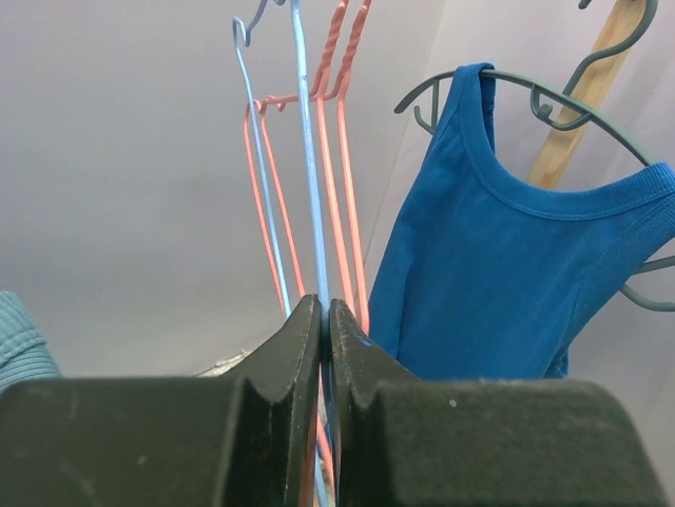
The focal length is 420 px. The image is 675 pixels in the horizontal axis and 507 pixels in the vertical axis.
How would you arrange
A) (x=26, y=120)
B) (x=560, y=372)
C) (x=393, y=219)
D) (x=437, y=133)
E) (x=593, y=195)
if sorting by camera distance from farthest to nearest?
(x=393, y=219) > (x=437, y=133) > (x=560, y=372) > (x=26, y=120) > (x=593, y=195)

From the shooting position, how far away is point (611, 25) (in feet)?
1.06

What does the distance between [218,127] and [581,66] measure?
1.185 ft

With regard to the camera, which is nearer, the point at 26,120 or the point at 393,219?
the point at 26,120

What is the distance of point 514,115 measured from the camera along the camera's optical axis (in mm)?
522

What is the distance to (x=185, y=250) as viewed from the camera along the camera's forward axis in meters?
0.53

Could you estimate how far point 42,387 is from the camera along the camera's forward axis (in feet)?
0.11

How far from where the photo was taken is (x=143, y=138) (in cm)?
42.5

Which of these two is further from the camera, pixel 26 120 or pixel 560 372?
pixel 560 372

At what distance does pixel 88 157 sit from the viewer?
0.40m

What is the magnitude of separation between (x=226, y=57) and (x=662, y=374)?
1.942ft

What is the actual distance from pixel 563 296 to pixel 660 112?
0.803 ft

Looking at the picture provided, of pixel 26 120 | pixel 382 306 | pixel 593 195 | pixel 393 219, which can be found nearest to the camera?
pixel 593 195

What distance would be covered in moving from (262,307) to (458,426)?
65.9cm

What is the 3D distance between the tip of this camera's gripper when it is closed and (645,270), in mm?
271

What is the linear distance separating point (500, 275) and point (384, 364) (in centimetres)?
33.3

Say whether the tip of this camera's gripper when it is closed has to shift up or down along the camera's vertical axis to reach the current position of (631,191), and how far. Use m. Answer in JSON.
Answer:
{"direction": "up", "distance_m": 0.065}

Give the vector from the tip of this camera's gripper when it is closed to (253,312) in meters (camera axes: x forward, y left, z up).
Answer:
(0.516, 0.120, -0.070)

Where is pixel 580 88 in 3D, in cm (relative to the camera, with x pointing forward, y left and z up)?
(34.0, -20.9, 14.1)

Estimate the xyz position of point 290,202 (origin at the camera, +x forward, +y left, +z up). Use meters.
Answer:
(0.603, 0.056, 0.080)

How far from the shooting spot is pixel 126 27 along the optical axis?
1.214ft

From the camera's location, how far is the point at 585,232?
31.9 centimetres

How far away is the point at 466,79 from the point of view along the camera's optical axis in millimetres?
415

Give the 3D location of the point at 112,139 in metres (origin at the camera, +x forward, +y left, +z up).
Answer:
(0.406, 0.215, 0.116)

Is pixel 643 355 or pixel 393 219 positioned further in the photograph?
pixel 393 219

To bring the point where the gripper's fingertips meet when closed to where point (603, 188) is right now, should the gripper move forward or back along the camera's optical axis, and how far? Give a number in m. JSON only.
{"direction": "forward", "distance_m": 0.161}

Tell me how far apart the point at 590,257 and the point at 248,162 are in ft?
1.27
